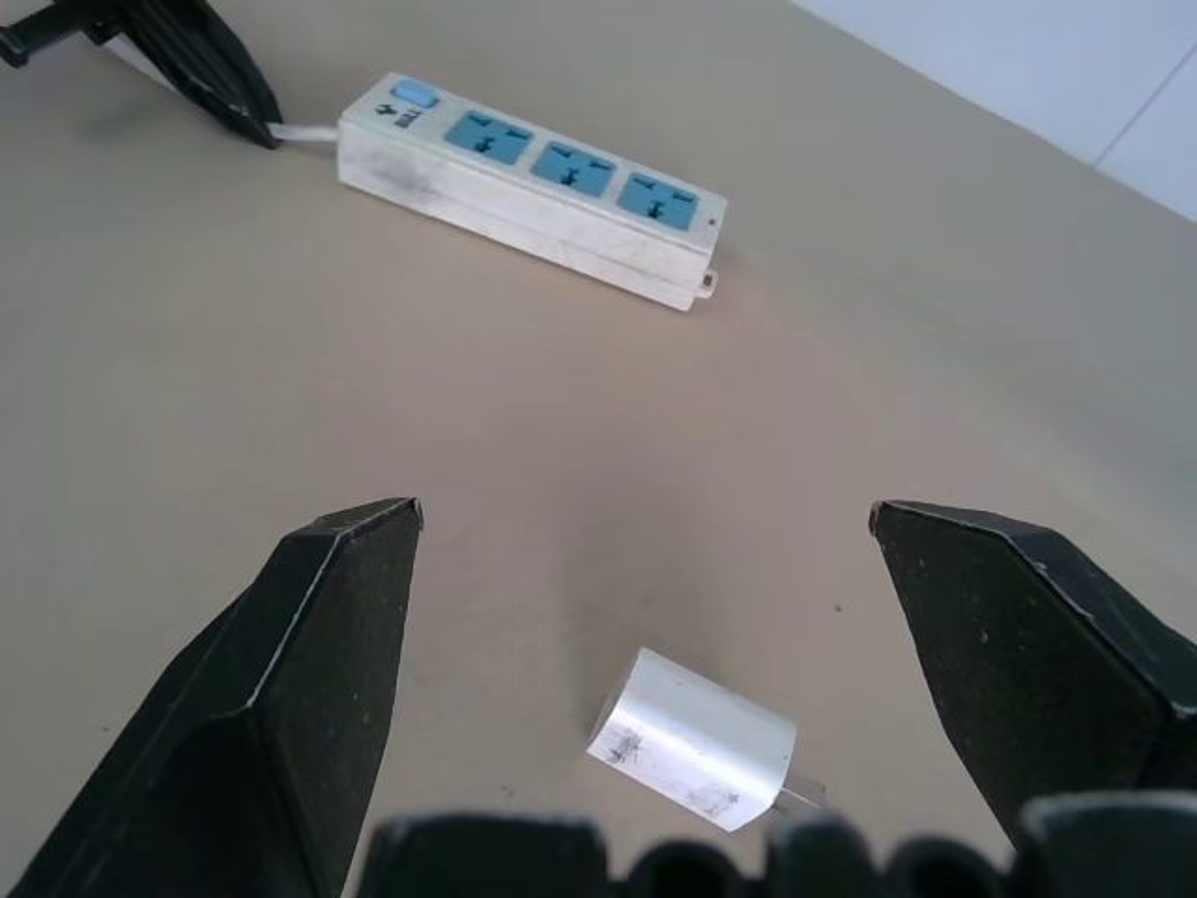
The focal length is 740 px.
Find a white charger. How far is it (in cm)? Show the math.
Position in the image: (692, 736)
Edge pixels: (683, 805), (743, 697)
Span in pixels = sqrt((743 - 683)^2 + (805 - 697)^2) = 124 px
Actual span: about 3.4 cm
Depth = focal length * actual span / span in pixels = 740 * 3.4 / 124 = 20.3 cm
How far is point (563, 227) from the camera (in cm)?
32.7
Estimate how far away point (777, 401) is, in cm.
31.8
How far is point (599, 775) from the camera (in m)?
0.204
